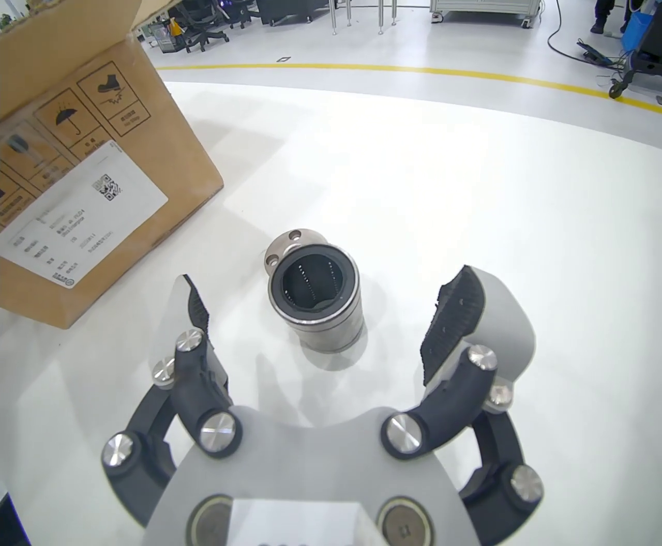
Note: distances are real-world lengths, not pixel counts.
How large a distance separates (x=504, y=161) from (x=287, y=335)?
28.1 centimetres

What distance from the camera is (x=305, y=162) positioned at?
316 millimetres

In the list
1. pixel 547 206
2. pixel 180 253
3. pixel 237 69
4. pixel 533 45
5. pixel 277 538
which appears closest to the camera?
pixel 277 538

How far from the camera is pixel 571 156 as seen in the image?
0.231 meters

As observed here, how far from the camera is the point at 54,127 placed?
18.1 cm

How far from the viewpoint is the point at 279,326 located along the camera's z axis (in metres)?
0.211

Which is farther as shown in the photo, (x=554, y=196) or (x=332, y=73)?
(x=332, y=73)

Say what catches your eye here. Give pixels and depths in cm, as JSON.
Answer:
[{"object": "white label", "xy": [84, 218], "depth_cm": 22.8}, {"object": "metal flanged bearing", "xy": [314, 296], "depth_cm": 18.2}]

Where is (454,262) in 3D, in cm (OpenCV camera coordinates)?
(11.4, -0.3, 20.4)

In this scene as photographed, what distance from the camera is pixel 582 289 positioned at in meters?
0.169

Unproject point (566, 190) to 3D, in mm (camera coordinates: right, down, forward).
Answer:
(235, -73, 214)

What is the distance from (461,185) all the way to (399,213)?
72mm

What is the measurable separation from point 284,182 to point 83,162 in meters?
0.191

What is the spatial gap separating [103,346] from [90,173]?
0.167 m

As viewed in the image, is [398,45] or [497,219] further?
[398,45]

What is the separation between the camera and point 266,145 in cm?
35.4

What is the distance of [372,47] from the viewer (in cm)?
212.6

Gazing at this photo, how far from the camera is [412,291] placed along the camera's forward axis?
0.200m
